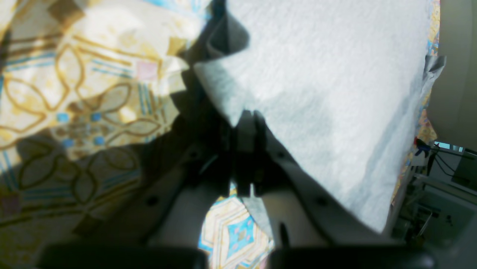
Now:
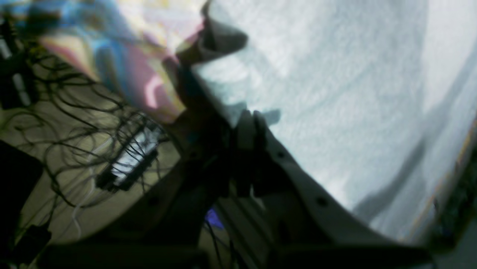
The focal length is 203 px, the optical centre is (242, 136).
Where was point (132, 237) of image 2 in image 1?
on the gripper
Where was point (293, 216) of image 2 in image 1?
on the gripper
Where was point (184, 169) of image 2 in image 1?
on the gripper
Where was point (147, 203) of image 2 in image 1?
on the gripper
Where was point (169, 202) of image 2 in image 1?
on the gripper
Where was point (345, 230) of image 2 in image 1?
on the gripper
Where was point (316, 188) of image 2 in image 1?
on the gripper
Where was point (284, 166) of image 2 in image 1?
on the gripper
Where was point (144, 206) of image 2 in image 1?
on the gripper
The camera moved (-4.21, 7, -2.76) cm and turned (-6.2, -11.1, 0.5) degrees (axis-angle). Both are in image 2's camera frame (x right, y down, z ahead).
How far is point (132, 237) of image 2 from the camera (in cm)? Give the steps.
In image 1: it moves with the camera, so can't triangulate
Depth by eye ≈ 5.2 cm
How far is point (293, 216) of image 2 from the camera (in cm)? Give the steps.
In image 1: it moves with the camera, so can't triangulate
Depth by eye ≈ 7.0 cm
